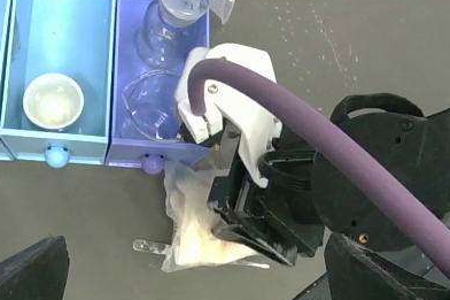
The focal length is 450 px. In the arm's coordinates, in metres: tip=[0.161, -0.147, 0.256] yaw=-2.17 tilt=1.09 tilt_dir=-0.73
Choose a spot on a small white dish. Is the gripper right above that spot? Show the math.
Small white dish: pixel (54, 97)
Spot straight below the gripper: (128, 269)
Offset right in the image ≈ -0.066 m
Offset up in the image ≈ 0.134 m
Image right, in the arm's axes = (cos(yaw), sin(yaw)) = (cos(-2.17), sin(-2.17)) = (-0.564, -0.826)
Image up, in the arm's axes = (-sin(yaw), cos(yaw)) = (0.826, -0.564)
Move = offset right · image right + offset up · image up = -0.066 · (-0.564, -0.826) + 0.134 · (0.826, -0.564) = (0.148, -0.021) m
Target = tip + move = (0.161, -0.147) + (0.148, -0.021) = (0.309, -0.168) m
Length of the move = √(0.148² + (-0.021)²) = 0.149 m
Lined up (within 0.02 m)? 0.149 ≥ 0.02, so no
